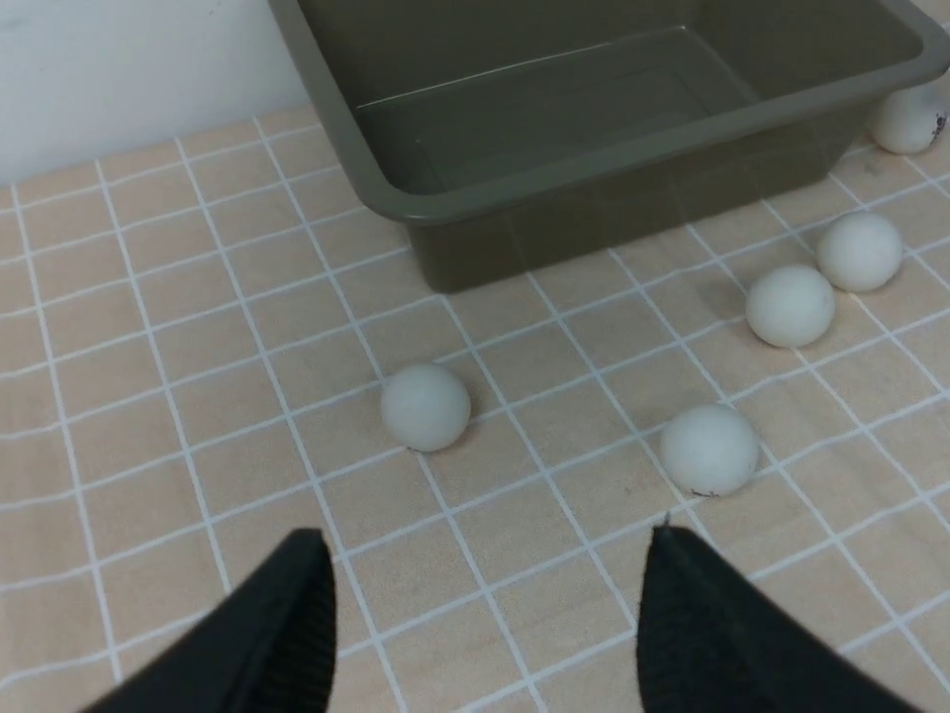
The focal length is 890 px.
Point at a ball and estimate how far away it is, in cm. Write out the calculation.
Pixel: (427, 407)
Opposite edges: (382, 418), (468, 397)
Size in the image = sqrt((468 - 382)^2 + (418 - 397)^2) = 89 px
True size: about 3.9 cm
Depth = focal length * true size / size in the image = 890 * 3.9 / 89 = 39.0 cm
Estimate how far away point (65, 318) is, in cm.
45.8
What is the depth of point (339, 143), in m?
0.402
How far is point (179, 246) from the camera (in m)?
0.489
